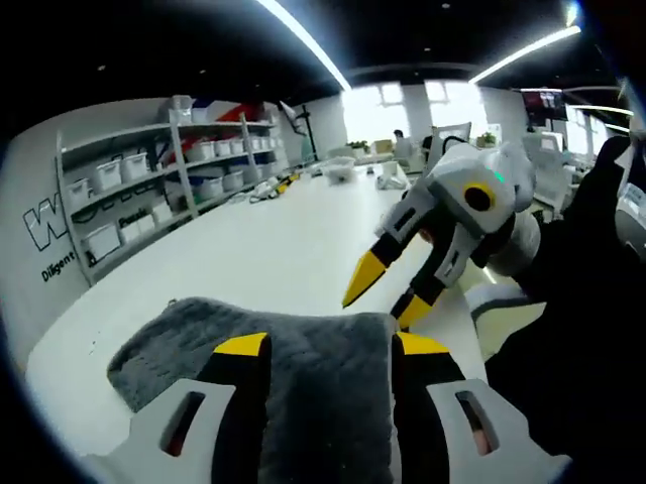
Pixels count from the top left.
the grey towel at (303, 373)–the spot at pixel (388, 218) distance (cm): 15
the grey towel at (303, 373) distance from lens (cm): 14
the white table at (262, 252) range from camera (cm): 44
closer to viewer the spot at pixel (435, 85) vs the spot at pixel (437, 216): spot at pixel (437, 216)
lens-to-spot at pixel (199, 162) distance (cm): 233
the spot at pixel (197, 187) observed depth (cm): 278
